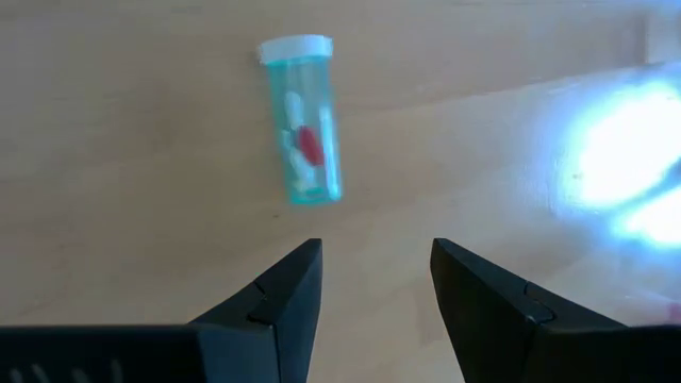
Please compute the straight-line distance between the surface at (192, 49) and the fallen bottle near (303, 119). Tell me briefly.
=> 5.0 centimetres
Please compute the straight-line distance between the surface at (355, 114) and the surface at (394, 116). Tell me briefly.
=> 2.2 centimetres
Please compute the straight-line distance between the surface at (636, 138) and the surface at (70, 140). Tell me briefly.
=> 38.3 centimetres
